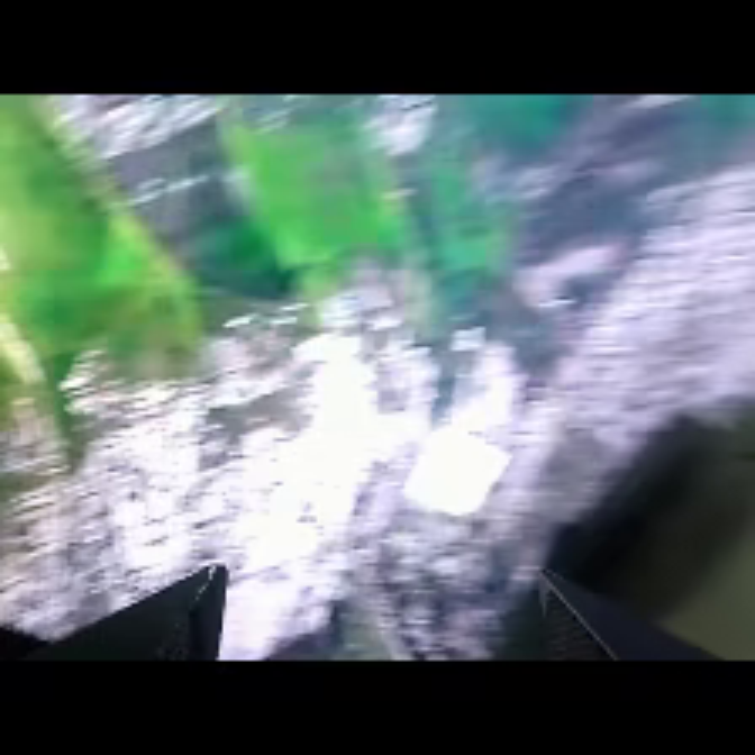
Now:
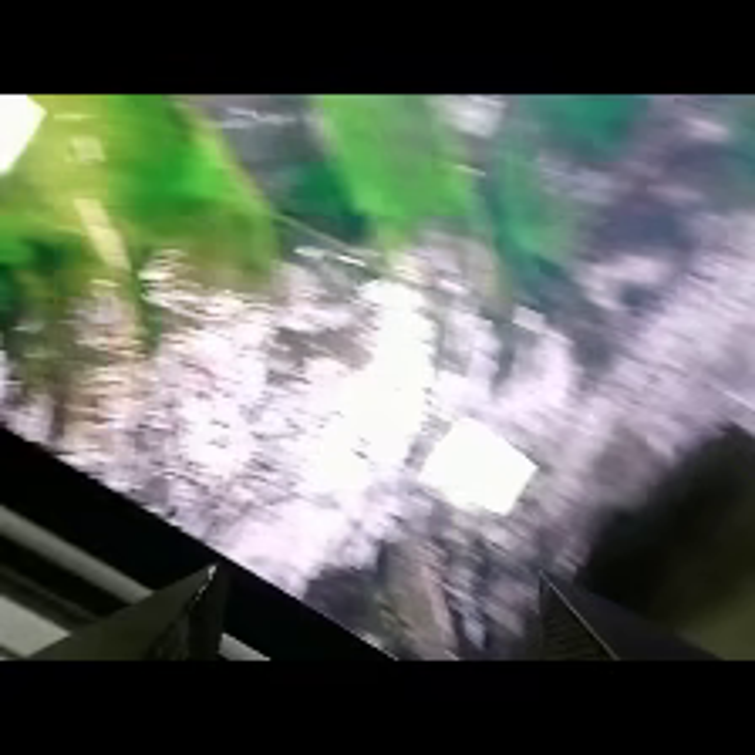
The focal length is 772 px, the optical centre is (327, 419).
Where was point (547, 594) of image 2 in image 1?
on the gripper
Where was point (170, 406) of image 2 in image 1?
[102, 515]
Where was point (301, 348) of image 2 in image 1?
[235, 424]
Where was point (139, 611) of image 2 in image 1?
on the gripper
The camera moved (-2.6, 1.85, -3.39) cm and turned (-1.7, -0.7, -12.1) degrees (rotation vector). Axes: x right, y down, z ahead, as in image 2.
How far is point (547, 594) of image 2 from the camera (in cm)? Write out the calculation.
Same point in image 1: it moves with the camera, so can't triangulate
Depth by eye ≈ 18.3 cm
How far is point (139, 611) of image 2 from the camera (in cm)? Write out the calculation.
Same point in image 1: it moves with the camera, so can't triangulate
Depth by eye ≈ 15.8 cm
